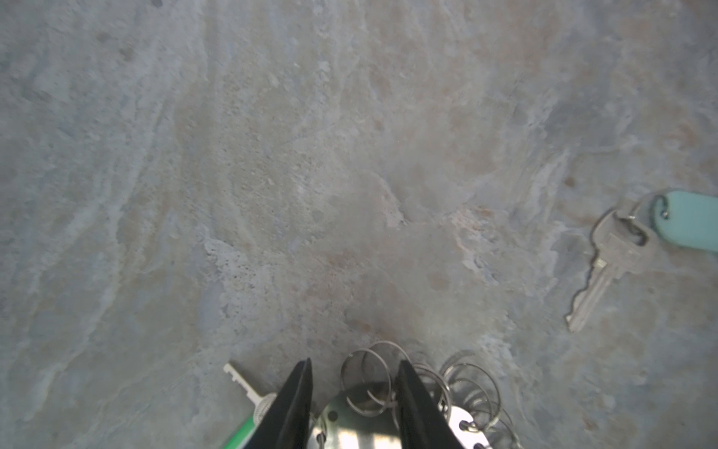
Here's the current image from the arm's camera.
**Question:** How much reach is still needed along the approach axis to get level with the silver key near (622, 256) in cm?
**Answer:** 2.8

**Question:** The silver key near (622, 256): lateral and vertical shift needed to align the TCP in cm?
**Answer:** right: 11.4; up: 3.0

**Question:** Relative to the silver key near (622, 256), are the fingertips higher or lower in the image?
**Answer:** lower

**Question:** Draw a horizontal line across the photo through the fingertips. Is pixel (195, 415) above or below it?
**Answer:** below

